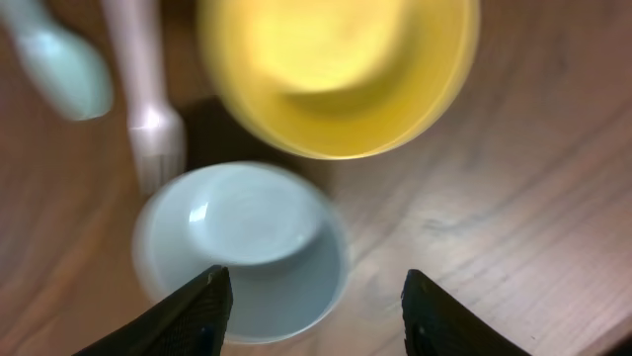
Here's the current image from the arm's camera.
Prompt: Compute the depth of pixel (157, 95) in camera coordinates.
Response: Roughly 20.1 centimeters.

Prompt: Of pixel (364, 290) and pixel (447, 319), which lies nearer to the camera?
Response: Pixel (447, 319).

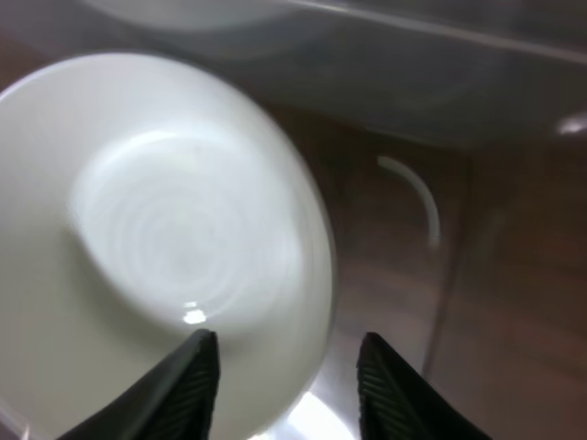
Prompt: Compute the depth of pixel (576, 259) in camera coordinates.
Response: Roughly 14.6 centimeters.

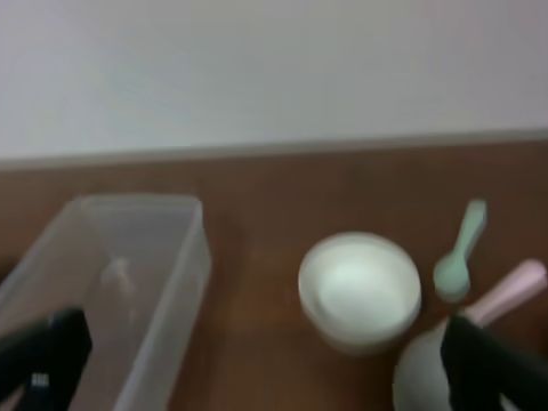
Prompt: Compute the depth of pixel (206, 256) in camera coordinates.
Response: Roughly 44.9 centimeters.

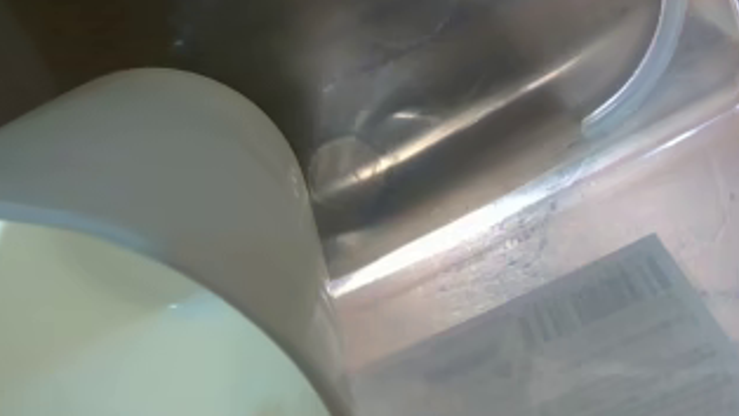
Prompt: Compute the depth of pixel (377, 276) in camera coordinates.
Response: Roughly 17.1 centimeters.

